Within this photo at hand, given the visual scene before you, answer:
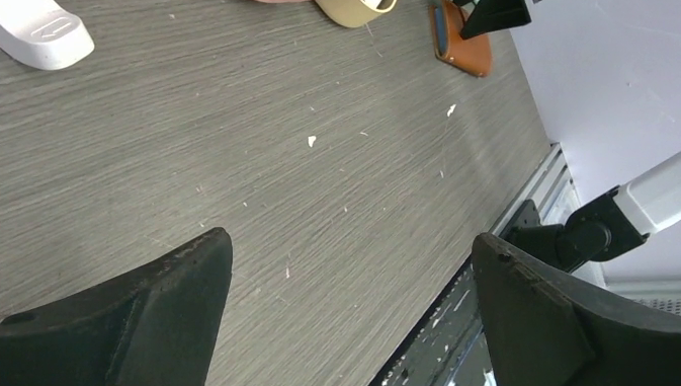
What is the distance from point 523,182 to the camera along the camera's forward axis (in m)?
0.627

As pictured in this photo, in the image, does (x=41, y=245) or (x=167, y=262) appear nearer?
(x=167, y=262)

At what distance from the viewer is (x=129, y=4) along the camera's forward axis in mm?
264

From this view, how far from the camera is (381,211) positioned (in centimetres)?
39.5

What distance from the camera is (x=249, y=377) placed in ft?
0.911

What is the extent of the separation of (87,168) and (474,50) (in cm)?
46.4

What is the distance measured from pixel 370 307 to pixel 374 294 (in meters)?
0.012

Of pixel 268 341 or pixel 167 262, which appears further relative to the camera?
pixel 268 341

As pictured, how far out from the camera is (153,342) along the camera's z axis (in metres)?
0.093

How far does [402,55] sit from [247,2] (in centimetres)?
19.2

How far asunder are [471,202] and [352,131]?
19.9 cm

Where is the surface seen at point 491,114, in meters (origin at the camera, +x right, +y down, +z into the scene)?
(0.207, -0.107, 0.589)

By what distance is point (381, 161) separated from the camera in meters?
0.407

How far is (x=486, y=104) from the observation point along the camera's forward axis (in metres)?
0.585

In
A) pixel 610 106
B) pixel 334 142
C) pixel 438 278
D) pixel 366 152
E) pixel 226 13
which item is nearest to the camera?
pixel 226 13

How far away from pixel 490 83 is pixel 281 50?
372 millimetres

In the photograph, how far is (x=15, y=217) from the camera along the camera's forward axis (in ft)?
0.688

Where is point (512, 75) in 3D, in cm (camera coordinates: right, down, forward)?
(27.0, -18.4, 66.9)

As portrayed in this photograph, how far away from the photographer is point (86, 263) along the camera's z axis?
226 millimetres

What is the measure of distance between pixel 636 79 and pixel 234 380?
70.6cm

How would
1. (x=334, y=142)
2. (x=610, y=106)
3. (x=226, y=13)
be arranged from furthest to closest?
1. (x=610, y=106)
2. (x=334, y=142)
3. (x=226, y=13)

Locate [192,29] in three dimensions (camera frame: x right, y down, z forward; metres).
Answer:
(-0.098, -0.109, 0.292)

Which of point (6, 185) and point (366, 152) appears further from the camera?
point (366, 152)
